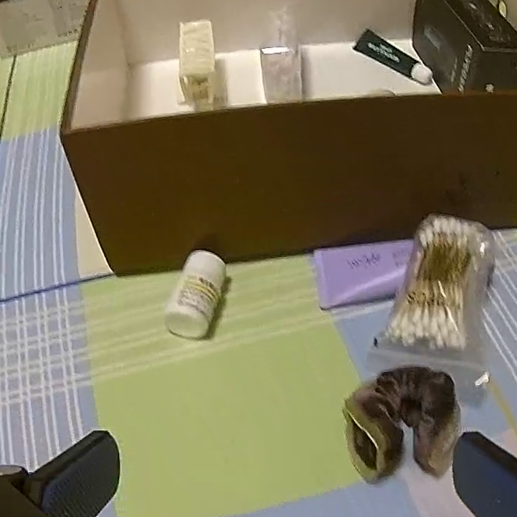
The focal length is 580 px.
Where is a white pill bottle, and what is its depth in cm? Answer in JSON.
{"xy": [197, 293], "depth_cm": 32.6}
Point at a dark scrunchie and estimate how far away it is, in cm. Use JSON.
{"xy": [403, 418], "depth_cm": 28.2}
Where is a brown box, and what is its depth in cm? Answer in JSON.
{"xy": [344, 178], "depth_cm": 32.1}
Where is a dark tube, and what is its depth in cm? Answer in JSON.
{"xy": [388, 53], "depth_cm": 48.0}
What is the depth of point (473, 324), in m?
0.297
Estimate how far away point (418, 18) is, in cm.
46.8
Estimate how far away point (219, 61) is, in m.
0.493
